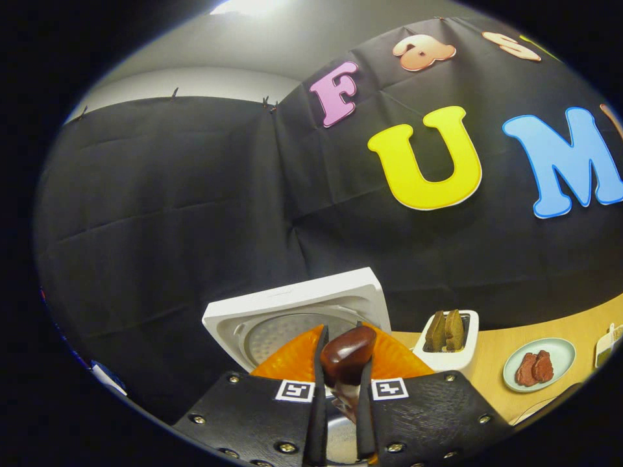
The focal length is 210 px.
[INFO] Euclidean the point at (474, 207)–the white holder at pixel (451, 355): 15.8 inches
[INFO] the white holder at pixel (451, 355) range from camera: 9.8 inches
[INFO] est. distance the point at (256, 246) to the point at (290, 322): 25.4 inches
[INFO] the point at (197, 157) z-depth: 29.9 inches
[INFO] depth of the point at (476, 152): 14.5 inches
